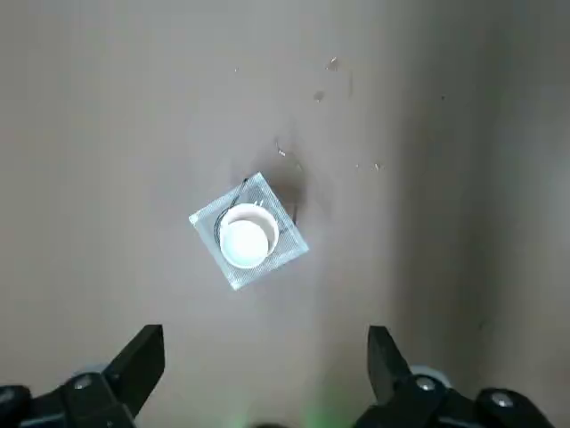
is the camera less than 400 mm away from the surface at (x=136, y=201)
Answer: no
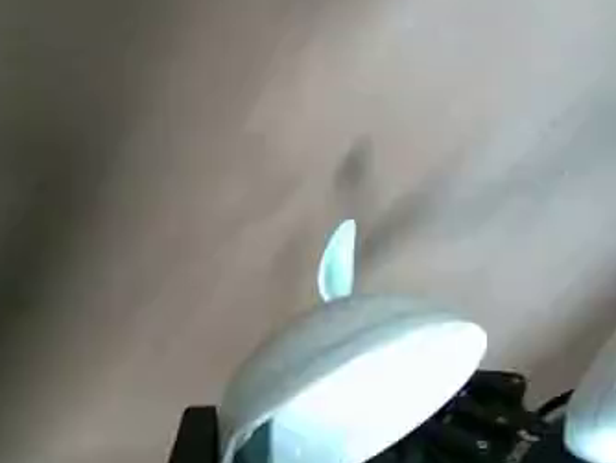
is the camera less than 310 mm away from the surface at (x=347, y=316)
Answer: yes
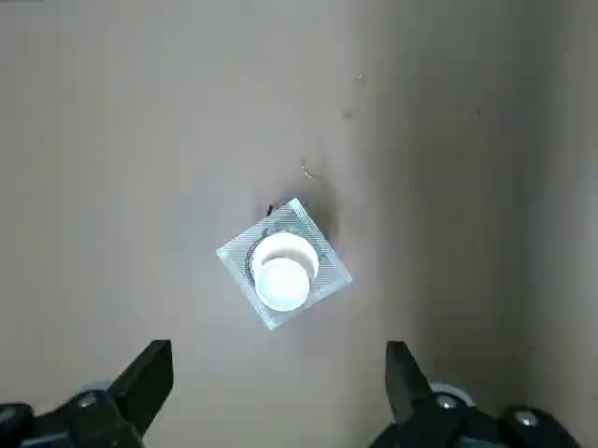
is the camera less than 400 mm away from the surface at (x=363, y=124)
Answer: no
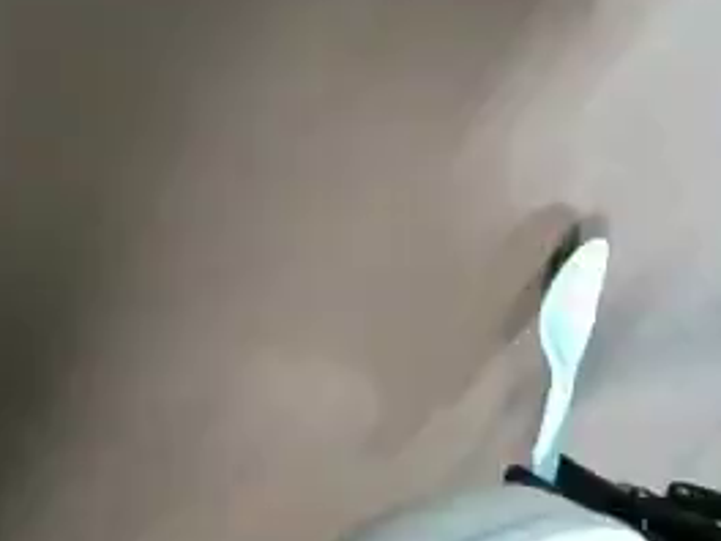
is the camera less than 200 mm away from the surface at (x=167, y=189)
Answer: no
